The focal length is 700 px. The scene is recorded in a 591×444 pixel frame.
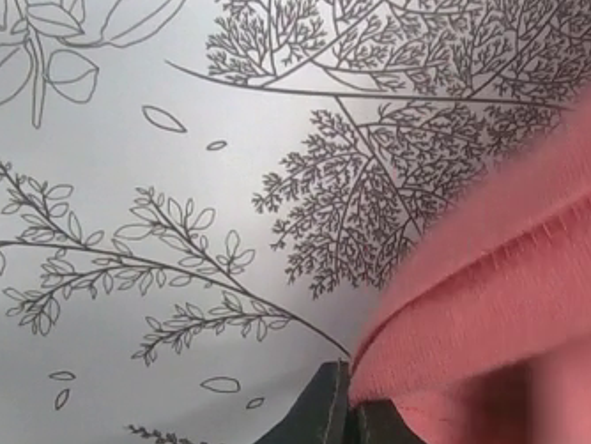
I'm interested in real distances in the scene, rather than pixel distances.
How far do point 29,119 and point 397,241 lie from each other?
0.079 m

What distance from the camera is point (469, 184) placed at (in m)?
0.156

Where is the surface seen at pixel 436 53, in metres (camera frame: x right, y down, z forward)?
(0.030, -0.035, 0.148)

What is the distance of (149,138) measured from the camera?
0.463ft

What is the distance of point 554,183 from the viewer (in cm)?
11.9

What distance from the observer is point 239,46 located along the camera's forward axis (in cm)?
14.0

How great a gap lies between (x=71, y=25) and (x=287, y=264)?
6.2 cm

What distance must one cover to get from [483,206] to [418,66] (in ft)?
0.128

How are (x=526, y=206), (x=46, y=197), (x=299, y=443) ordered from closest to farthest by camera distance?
(x=299, y=443) < (x=526, y=206) < (x=46, y=197)

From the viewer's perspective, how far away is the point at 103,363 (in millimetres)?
150

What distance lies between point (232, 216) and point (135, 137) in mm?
25

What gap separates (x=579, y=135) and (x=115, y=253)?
0.092m

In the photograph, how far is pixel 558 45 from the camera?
152 mm

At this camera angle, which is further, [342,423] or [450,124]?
[450,124]

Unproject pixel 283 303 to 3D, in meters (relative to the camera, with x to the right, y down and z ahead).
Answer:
(-0.002, 0.018, 0.154)

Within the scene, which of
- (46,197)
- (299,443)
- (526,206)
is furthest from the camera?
(46,197)

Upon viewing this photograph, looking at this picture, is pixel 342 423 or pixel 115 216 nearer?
pixel 342 423

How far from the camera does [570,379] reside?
0.473 feet

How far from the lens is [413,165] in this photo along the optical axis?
152 millimetres

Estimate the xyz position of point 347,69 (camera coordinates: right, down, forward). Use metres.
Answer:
(0.011, -0.031, 0.145)

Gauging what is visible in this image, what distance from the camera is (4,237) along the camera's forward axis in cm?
14.1

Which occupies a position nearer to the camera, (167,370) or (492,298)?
(492,298)
